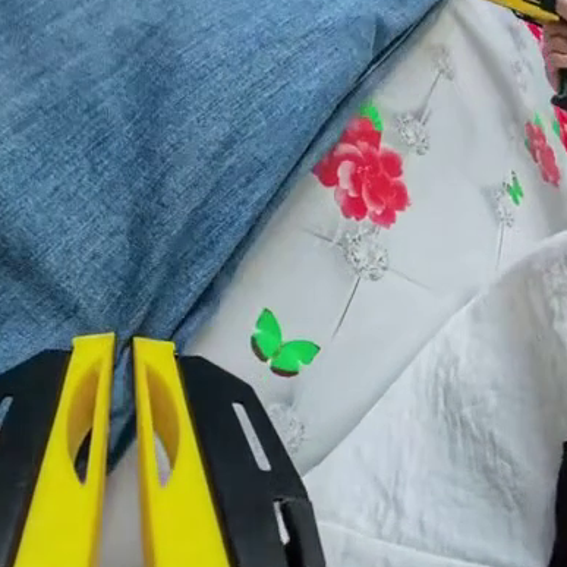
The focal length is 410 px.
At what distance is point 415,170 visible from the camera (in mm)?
292

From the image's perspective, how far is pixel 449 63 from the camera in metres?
0.352

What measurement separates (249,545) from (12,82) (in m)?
0.198

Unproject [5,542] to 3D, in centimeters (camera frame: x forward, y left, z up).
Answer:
(4.8, 4.3, -4.4)

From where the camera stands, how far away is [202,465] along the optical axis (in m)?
0.079

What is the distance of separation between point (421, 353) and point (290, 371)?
99 mm

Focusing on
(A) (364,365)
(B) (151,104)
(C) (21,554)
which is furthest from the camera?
(A) (364,365)

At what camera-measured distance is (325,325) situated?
230 millimetres

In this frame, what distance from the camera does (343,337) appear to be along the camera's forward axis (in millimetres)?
235

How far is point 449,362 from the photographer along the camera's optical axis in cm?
27.3

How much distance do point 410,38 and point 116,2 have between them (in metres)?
0.254

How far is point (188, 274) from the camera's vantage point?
0.586ft

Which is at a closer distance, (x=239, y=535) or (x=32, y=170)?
(x=239, y=535)

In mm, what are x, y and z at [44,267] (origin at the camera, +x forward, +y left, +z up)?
(144, 93, 9)

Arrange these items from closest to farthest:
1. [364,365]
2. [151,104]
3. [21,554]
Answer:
[21,554]
[151,104]
[364,365]

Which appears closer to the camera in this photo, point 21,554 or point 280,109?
point 21,554

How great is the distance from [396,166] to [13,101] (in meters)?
0.234

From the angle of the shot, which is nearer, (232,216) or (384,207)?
(232,216)

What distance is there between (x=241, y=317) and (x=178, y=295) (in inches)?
1.61

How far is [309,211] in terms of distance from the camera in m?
0.238

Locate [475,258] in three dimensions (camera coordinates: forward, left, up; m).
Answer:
(0.314, -0.149, 0.022)

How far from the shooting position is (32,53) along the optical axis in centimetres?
15.5

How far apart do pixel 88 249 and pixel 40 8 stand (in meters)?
0.133
